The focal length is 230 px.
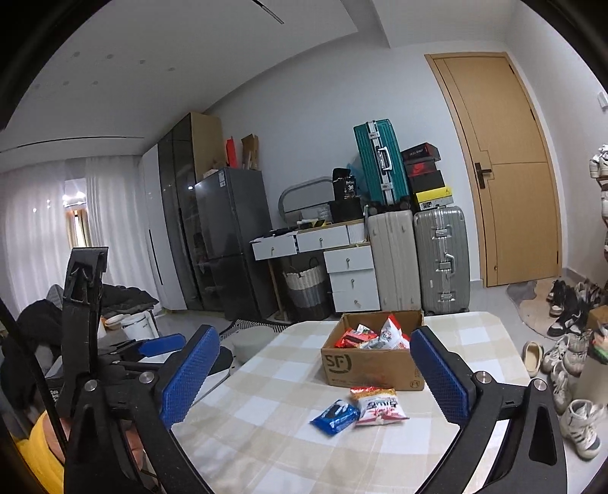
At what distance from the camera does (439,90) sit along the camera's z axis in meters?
1.61

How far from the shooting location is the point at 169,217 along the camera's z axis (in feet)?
8.98

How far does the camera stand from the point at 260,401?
45.8 cm

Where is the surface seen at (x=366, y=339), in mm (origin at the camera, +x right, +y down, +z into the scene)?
(110, 159, 466)

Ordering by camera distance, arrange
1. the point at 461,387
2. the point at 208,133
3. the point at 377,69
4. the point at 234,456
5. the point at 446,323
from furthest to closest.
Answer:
the point at 208,133 → the point at 377,69 → the point at 446,323 → the point at 234,456 → the point at 461,387

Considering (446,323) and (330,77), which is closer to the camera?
(446,323)

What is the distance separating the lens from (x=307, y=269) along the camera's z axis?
2.14 m

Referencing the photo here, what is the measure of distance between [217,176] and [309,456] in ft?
7.87

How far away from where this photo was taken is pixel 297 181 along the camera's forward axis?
2.38 m

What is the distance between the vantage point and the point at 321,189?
222.8cm

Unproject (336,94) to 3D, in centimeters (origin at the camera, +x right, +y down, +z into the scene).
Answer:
(23.8, -181.1, 200.8)

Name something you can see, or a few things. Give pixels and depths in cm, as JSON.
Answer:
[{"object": "box", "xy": [371, 366], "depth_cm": 42.6}]

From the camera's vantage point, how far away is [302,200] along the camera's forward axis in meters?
2.35

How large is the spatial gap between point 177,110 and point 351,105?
2250mm

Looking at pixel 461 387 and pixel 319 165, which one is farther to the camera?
pixel 319 165

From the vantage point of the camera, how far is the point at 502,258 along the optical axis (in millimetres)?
1788

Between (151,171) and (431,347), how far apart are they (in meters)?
3.99

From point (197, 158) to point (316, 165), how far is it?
144.8 cm
